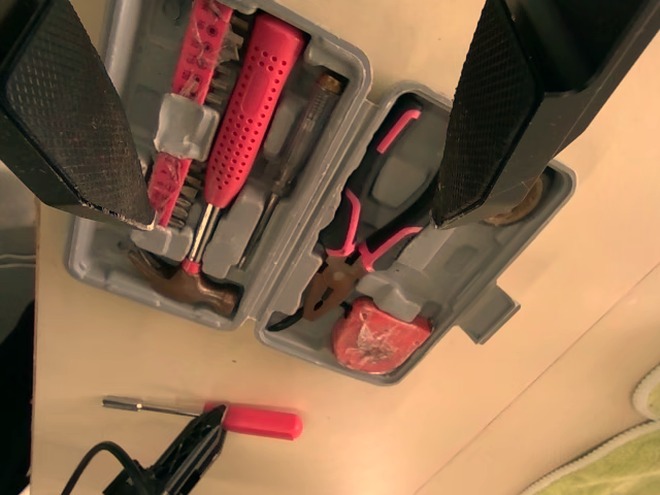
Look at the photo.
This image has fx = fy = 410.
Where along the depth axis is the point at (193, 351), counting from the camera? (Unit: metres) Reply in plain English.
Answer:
It's 0.327 m away.
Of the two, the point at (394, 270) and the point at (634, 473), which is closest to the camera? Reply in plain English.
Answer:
The point at (394, 270) is closest.
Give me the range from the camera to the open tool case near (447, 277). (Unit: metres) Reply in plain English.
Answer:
I'd say 0.273 m.
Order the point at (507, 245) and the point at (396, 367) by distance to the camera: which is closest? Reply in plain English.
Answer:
The nearer one is the point at (507, 245).
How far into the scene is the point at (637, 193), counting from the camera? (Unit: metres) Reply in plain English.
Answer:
Roughly 0.248 m from the viewpoint.
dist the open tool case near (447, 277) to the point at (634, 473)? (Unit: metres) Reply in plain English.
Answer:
Just about 0.352 m.
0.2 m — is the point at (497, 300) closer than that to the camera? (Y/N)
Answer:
N
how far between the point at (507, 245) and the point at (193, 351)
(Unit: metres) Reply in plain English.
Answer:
Somewhere around 0.248 m.
